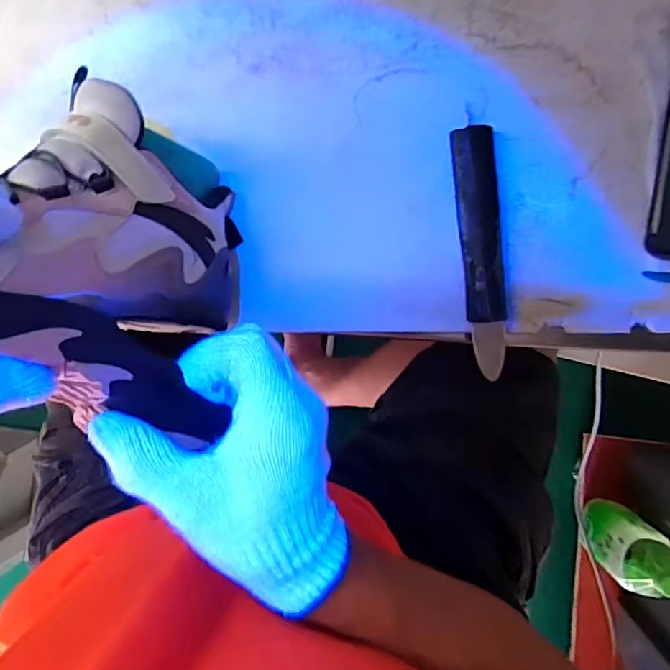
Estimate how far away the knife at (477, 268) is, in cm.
36.4
